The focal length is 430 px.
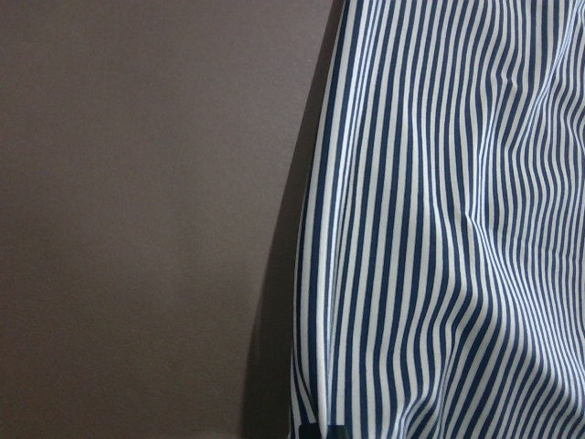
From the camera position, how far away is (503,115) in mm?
238

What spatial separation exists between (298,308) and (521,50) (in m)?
0.207

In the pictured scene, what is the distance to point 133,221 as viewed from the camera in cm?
15.7

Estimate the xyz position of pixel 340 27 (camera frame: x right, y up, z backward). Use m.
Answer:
(0.023, 0.093, -0.203)

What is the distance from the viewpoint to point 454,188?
0.214 meters

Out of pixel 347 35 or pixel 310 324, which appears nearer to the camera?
pixel 310 324

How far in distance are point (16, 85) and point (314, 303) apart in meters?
0.130

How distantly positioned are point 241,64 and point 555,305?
21.1 centimetres

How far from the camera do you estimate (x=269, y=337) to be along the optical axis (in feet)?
0.567

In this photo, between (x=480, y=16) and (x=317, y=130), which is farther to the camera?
(x=480, y=16)

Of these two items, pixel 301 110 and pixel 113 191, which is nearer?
pixel 113 191

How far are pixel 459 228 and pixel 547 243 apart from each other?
7.2 cm

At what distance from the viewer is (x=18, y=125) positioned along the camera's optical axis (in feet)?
0.478

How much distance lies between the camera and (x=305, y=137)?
0.190 meters

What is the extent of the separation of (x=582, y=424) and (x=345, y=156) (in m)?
0.192

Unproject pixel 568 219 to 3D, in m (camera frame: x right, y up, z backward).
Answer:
(0.163, 0.002, -0.251)

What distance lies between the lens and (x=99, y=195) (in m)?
0.153

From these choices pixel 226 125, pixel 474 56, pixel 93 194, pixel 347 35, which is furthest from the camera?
pixel 474 56

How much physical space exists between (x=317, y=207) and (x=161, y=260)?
64 millimetres

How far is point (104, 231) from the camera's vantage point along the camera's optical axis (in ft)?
0.501

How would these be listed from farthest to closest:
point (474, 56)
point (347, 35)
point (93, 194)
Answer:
1. point (474, 56)
2. point (347, 35)
3. point (93, 194)

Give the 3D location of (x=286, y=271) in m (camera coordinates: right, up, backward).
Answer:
(-0.003, -0.021, -0.179)

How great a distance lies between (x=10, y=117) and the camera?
0.475 feet
